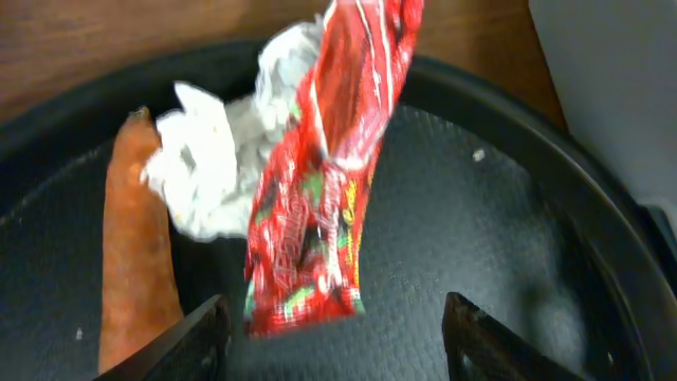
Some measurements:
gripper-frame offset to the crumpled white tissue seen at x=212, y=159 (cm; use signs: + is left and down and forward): (4.8, -2.5, 5.3)
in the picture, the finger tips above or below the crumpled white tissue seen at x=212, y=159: below
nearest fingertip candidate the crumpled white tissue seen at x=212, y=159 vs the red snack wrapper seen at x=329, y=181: red snack wrapper
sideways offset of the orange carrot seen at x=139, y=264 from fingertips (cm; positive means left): 7.1
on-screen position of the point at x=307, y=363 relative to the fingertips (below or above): below
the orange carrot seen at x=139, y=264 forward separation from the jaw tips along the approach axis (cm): 2.8
